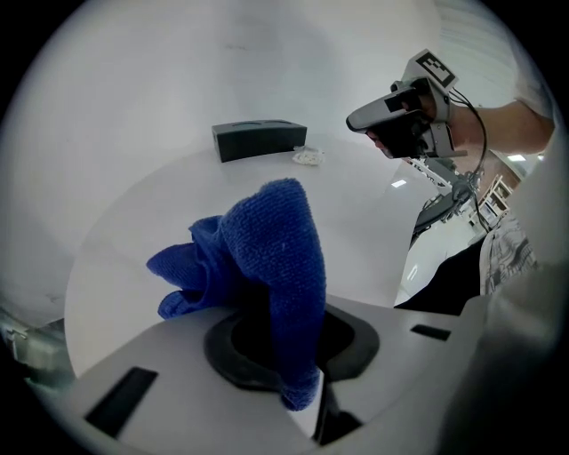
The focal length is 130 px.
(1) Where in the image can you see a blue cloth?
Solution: [275, 239]
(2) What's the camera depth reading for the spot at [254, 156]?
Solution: approximately 0.316 meters
